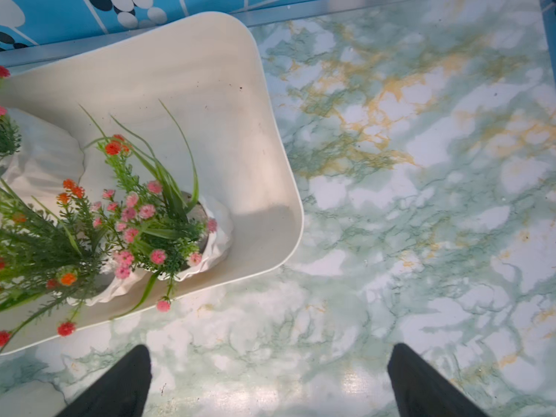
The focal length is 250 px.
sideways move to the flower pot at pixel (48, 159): 24 cm left
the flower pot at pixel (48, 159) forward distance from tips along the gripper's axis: 21 cm
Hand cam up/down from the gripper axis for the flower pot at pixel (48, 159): up
